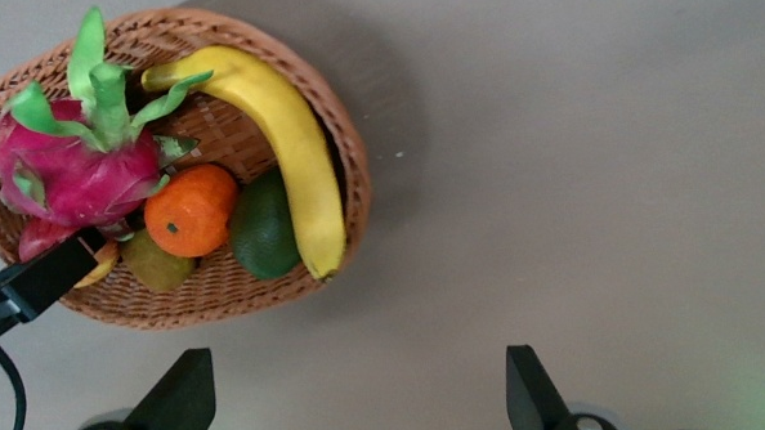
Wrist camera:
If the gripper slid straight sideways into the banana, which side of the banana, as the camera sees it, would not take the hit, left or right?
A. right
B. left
B
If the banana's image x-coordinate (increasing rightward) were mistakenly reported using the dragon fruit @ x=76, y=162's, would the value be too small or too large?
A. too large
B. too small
B
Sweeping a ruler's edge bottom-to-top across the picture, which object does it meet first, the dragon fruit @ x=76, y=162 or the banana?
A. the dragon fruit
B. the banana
A
